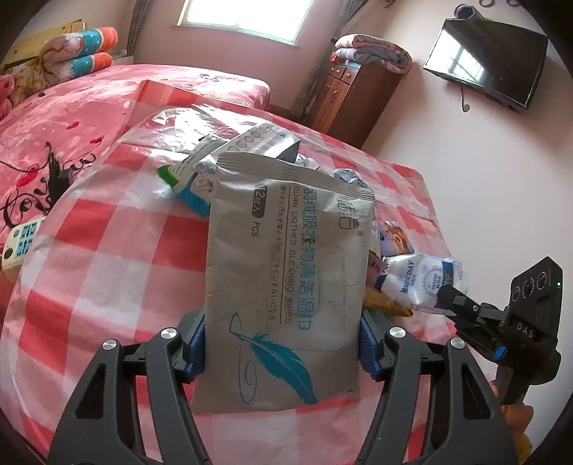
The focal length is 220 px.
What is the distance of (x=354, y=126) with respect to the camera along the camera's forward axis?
140.4 cm

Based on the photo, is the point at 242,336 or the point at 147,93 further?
the point at 147,93

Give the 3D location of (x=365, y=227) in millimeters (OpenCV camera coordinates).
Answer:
(37, -3, 95)

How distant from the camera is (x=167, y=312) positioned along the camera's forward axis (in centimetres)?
13.4

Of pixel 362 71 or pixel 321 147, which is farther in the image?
pixel 362 71

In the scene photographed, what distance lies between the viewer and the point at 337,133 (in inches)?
57.56

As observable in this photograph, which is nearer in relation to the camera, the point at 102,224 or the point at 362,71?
the point at 102,224

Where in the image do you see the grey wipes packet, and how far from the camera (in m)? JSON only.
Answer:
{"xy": [287, 283], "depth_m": 0.083}

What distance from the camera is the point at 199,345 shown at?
0.234ft

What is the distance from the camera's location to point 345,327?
85 mm

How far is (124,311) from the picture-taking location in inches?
4.69

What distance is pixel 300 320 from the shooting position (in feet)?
0.268

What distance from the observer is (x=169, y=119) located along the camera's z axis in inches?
11.66

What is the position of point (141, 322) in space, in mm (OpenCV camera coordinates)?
(-99, 62, 120)

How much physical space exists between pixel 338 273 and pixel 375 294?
102 millimetres

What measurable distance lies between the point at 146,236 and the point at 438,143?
1.143m

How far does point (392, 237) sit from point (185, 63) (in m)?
2.756
